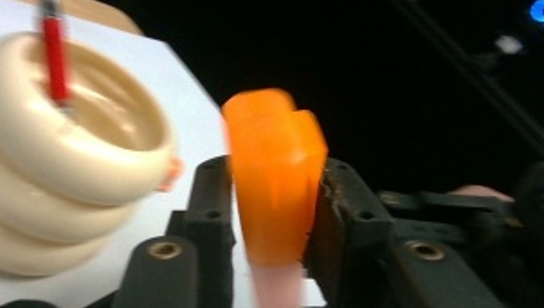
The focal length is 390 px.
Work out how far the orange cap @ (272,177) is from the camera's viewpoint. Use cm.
around 8.8 cm
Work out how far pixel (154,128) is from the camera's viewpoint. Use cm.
around 22.0 cm
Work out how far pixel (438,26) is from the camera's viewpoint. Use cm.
around 111.6 cm
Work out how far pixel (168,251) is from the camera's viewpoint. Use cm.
around 6.9 cm
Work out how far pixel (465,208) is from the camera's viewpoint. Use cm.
around 17.9 cm
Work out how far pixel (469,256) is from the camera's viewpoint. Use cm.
around 16.9 cm
